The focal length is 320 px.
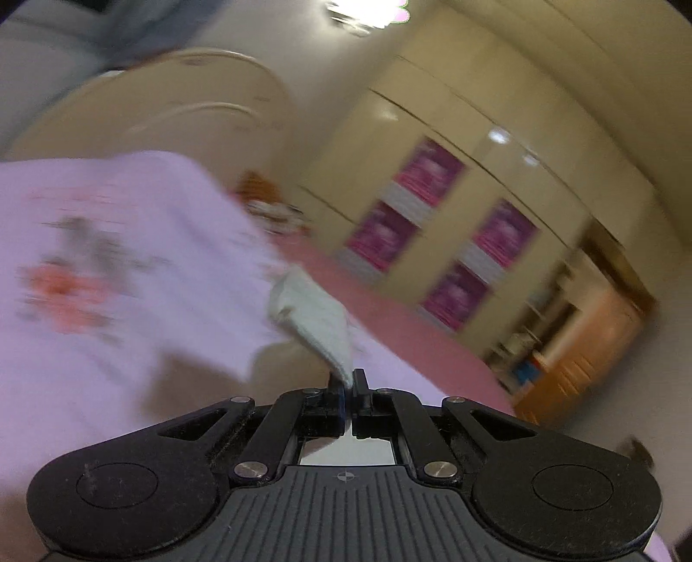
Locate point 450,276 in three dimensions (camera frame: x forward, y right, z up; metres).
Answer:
(2.401, 0.794, 0.209)

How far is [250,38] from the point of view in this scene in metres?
0.791

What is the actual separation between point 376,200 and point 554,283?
1.832 m

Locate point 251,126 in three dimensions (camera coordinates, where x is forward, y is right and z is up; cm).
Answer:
(120.8, -41.3, 76.2)

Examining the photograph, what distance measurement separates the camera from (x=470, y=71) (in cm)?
189.9

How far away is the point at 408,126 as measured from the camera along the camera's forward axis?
212.1 centimetres

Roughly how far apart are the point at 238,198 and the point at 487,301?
1.976 meters

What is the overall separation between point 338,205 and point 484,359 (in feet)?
5.710

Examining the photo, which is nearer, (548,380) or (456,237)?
(456,237)

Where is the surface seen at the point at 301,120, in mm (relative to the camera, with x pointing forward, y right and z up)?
(1626, -264, 1040)

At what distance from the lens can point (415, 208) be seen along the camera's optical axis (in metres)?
2.297

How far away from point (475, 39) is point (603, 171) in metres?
1.521

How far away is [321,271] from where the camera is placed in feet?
5.176

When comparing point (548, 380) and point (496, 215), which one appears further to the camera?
point (548, 380)

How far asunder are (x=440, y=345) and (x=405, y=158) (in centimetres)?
139.2

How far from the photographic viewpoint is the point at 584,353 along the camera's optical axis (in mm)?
2678

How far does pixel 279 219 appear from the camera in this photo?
1605mm

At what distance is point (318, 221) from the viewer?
94.87 inches

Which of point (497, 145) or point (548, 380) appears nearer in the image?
point (497, 145)

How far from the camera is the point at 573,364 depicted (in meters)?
2.751

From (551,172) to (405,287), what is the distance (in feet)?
5.067
